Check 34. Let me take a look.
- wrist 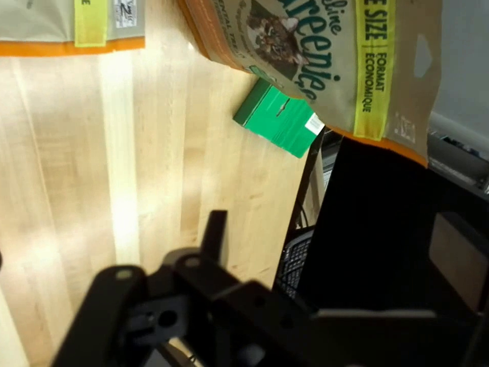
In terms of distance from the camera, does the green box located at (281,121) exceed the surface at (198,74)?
yep

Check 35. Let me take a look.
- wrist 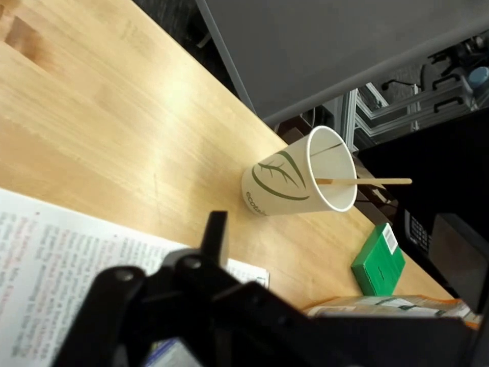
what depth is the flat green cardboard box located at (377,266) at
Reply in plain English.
The flat green cardboard box located at (377,266) sits about 21.9 inches away.

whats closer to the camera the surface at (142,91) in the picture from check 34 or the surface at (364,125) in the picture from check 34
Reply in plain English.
The surface at (364,125) in the picture from check 34 is the nearer one.

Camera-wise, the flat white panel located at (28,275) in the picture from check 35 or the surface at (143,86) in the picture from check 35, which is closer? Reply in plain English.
It's the flat white panel located at (28,275) in the picture from check 35.

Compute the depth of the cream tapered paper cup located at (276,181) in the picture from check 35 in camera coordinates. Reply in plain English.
That's 14.9 inches.

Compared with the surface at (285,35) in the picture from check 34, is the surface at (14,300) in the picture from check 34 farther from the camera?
yep

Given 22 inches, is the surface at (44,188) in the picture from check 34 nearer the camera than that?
yep

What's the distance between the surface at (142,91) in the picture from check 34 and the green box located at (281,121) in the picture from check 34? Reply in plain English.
Around 6.6 inches.

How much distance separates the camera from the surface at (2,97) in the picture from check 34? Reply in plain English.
That's 10.7 inches.

